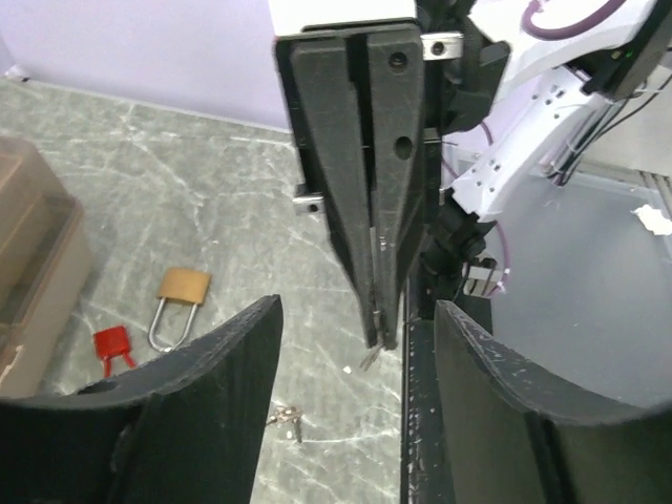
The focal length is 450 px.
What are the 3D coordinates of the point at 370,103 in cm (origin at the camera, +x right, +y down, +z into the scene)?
(1.4, -6.1, 18.6)

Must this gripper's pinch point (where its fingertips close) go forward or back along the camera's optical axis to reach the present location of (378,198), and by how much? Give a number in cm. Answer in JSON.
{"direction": "forward", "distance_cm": 3.4}

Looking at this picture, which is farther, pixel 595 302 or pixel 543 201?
pixel 543 201

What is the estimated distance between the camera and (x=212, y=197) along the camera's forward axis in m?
0.719

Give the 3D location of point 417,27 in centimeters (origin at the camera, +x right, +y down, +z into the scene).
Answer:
(3.2, -8.8, 17.5)

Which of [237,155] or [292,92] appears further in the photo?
[237,155]

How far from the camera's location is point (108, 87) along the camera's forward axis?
854 mm

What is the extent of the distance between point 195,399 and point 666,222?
0.996 meters

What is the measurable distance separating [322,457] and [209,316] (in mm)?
228

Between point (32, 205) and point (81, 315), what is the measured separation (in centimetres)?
16.0

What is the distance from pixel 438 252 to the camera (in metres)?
0.628

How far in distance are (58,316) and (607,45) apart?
63.6cm

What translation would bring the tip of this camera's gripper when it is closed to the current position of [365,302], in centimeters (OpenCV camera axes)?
(0.5, 0.2, 3.4)

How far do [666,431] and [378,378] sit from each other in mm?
571

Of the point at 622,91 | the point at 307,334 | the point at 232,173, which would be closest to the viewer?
the point at 622,91

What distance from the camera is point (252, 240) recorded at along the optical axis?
682mm

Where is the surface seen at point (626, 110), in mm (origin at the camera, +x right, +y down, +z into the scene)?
(501, -244, 736)

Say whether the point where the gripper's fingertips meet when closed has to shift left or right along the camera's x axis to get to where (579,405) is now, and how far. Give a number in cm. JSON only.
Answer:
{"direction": "right", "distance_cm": 2.8}

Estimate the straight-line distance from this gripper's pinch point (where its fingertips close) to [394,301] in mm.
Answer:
38

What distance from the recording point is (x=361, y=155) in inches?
7.27

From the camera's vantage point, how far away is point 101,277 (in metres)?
0.617

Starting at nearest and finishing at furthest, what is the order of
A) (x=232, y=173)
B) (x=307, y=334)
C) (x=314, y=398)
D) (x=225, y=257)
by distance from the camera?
(x=314, y=398), (x=307, y=334), (x=225, y=257), (x=232, y=173)

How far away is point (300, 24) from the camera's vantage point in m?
0.183

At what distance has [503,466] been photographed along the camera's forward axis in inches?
2.60

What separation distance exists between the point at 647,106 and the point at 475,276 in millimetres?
534

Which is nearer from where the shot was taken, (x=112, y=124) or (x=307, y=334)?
(x=307, y=334)

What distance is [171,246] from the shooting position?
0.659m
